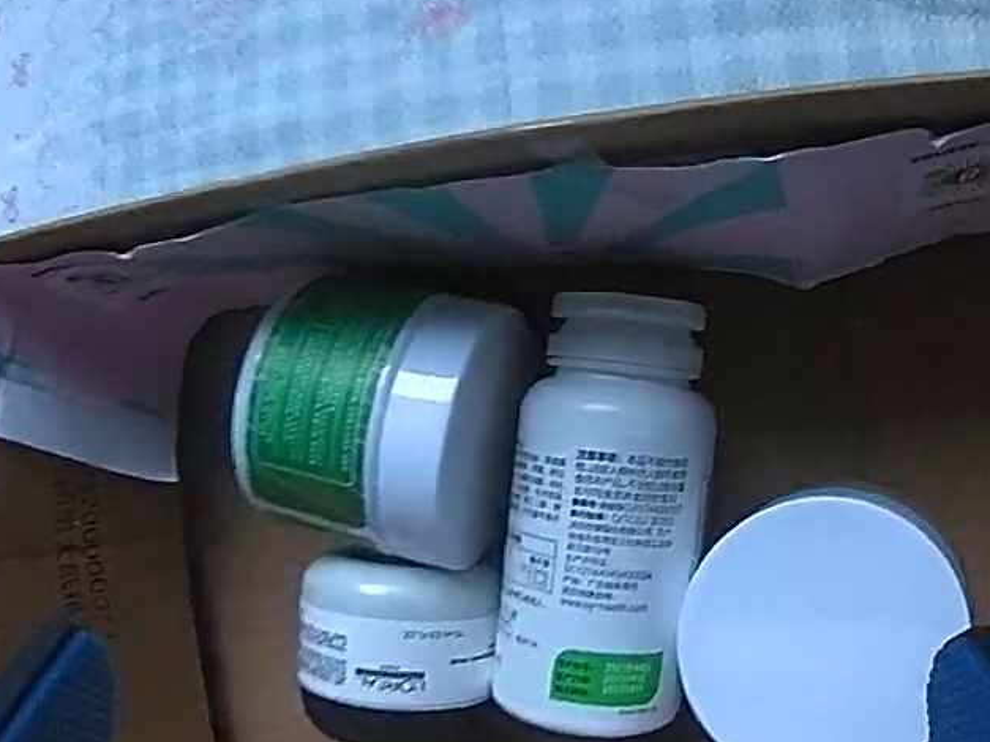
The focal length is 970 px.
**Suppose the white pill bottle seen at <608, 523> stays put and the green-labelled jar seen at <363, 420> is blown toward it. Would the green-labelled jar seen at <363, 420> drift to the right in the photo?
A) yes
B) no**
A

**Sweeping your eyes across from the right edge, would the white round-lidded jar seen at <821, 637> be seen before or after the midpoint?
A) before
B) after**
A

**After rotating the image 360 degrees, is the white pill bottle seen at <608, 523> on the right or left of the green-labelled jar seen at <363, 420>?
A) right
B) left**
A

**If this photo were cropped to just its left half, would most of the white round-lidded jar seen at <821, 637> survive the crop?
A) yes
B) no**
B

